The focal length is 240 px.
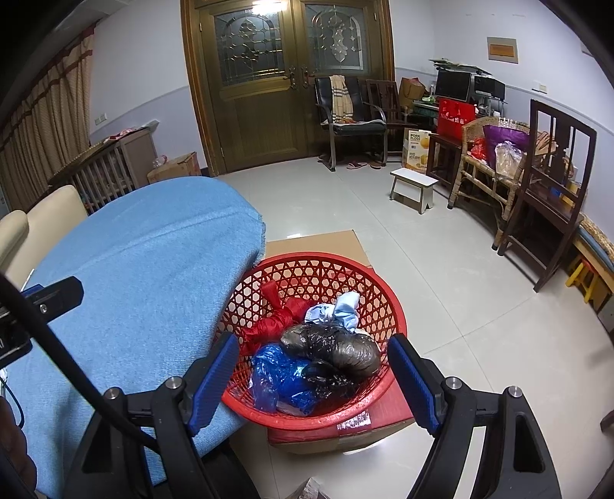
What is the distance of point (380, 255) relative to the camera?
1.193 metres

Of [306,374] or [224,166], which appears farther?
[224,166]

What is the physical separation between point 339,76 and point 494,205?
1.950 m

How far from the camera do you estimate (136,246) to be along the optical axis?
1.097 feet

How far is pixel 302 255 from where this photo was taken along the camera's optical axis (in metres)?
0.347

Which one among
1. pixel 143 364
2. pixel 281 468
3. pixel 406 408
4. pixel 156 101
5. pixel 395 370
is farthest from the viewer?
pixel 156 101

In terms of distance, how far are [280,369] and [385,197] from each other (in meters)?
1.664

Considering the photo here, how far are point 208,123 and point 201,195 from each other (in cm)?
224.4

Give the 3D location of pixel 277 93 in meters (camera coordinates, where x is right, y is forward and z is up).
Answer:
(-0.348, 1.968, 1.869)

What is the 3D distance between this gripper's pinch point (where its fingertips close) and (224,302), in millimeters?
145

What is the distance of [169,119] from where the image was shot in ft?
5.894

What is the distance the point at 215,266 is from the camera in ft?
0.879

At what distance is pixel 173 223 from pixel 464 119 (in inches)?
73.44

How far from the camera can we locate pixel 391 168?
2116 millimetres

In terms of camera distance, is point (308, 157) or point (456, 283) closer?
point (456, 283)

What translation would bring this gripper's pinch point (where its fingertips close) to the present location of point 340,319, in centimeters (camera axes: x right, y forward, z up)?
(3.8, 16.9, -2.8)

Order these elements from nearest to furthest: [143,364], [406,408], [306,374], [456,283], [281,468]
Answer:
[143,364]
[306,374]
[406,408]
[281,468]
[456,283]

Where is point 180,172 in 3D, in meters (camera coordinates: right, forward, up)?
(-1.231, 1.849, 0.919)

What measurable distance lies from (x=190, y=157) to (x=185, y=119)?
47.4 centimetres

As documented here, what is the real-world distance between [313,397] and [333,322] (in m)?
0.100

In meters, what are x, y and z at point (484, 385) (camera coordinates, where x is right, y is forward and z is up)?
(0.648, 0.625, -0.429)

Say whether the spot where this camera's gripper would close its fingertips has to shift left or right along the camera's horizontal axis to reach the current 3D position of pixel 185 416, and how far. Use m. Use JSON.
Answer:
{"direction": "left", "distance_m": 0.041}

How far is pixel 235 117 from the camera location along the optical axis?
2.054m

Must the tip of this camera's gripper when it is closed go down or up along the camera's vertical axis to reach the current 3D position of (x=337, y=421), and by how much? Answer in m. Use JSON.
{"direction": "down", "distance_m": 0.099}

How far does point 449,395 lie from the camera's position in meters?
0.063

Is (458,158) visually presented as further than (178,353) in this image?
Yes

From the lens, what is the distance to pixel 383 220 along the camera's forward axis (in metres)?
1.435
